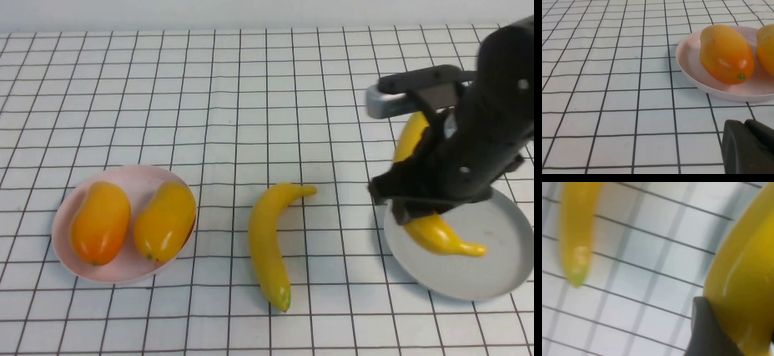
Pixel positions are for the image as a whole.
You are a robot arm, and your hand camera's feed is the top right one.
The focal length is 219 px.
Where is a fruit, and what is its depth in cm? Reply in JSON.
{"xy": [726, 54], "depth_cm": 28.3}
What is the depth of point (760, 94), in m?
0.302
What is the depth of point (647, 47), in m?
0.411
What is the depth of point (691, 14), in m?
0.504
